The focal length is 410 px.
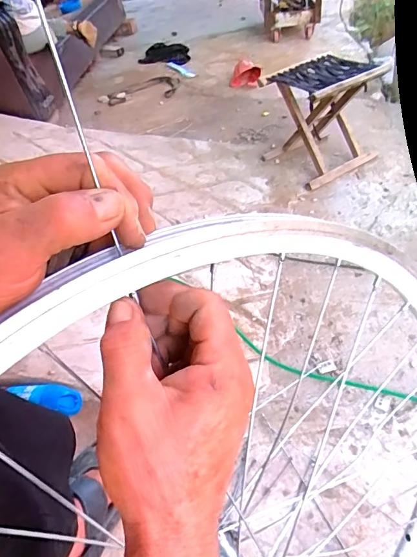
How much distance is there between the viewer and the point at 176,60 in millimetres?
2295

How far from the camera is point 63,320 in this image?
0.20 metres

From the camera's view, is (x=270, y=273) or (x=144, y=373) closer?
(x=144, y=373)

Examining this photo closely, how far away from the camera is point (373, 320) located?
88.3cm

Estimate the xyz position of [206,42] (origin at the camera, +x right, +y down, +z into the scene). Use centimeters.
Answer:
(-1.4, -143.3, 247.4)

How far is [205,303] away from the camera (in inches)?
8.58

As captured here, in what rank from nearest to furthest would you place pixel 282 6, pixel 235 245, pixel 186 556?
pixel 186 556 → pixel 235 245 → pixel 282 6

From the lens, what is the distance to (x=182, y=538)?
0.585 feet

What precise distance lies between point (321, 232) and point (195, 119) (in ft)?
5.16

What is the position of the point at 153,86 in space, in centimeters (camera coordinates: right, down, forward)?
(-27.7, -97.1, 206.0)

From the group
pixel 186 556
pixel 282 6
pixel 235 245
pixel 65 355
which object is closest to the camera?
pixel 186 556

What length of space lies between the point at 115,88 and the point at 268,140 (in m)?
1.14

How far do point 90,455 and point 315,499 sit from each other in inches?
14.36

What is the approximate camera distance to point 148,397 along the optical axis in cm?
18.8

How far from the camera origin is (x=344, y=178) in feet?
4.21

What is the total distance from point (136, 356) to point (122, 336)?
12mm

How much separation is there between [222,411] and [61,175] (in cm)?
13.8

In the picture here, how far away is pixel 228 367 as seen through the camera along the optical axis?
0.20 meters

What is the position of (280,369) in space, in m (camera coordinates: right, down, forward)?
(0.147, 0.185, 0.830)

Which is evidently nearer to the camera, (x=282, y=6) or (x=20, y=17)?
(x=20, y=17)

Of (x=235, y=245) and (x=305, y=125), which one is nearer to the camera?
(x=235, y=245)

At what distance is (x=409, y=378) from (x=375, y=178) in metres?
0.70

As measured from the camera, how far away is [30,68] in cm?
158.2
